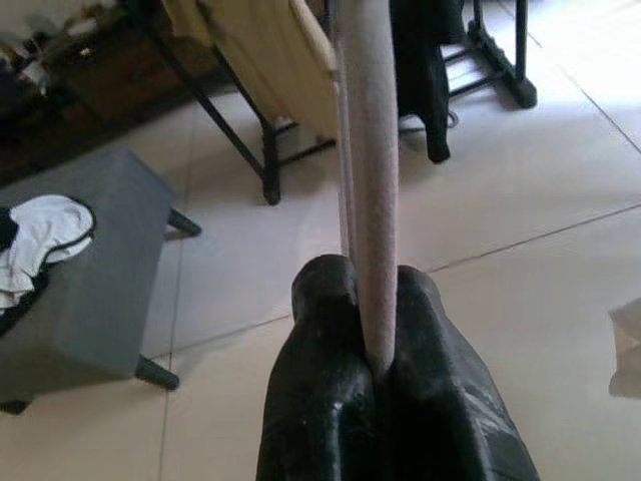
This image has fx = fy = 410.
For the spot at pixel <360, 357> versus the spot at pixel <625, 57>, closer to the camera is the spot at pixel <360, 357>.
Looking through the camera, the spot at pixel <256, 21> is about 697 millimetres away.
The spot at pixel <543, 42> lies at roughly 1082 millimetres from the camera.
The distance between the camera and the spot at pixel <476, 147> comes out to 958 millimetres.
From the camera's viewpoint, the closer of the spot at pixel <265, 162> and the spot at pixel <638, 140> is the spot at pixel <638, 140>.
